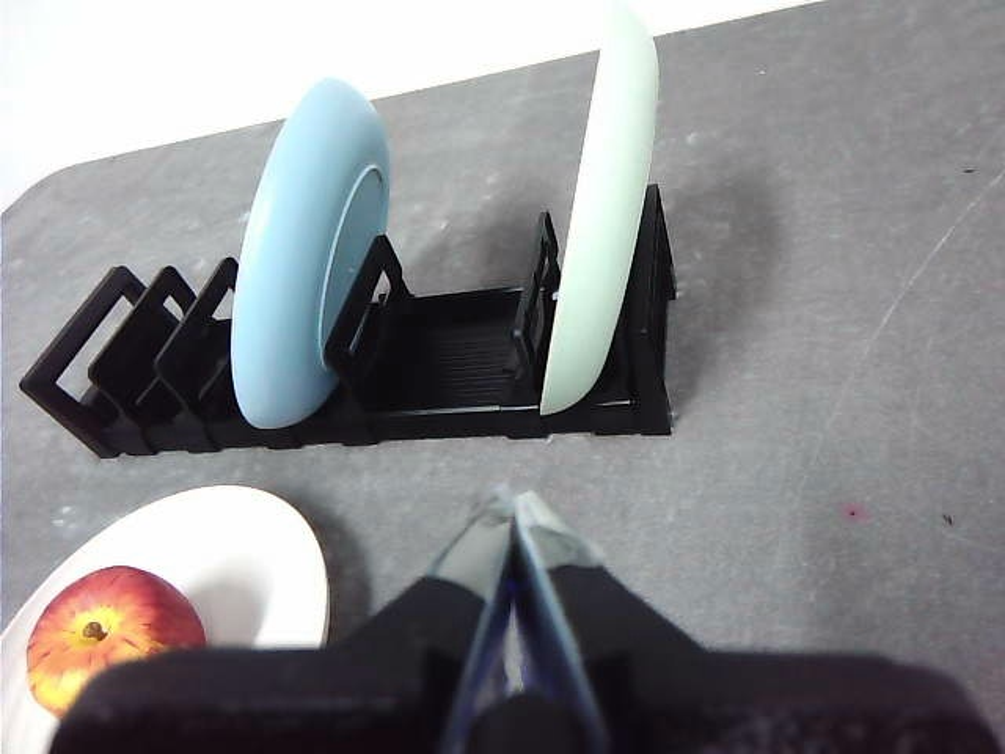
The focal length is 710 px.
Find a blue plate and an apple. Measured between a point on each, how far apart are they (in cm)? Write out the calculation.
Blue plate: at (319, 211), depth: about 33.1 cm
Apple: at (120, 613), depth: about 32.0 cm
Offset across the image: about 20.3 cm
Depth offset = 33.1 - 32.0 = 1.1 cm
Distance = sqrt(offset across the image^2 + depth offset^2) = sqrt(20.3^2 + 1.1^2) = 20.3 cm
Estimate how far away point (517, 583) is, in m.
0.115
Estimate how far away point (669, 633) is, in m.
0.082
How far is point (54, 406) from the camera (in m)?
0.468
